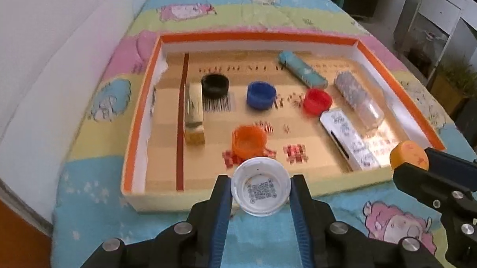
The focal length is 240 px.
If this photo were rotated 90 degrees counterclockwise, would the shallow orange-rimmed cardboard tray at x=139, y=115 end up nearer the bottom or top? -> bottom
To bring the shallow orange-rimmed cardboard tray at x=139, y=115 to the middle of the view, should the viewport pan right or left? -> left
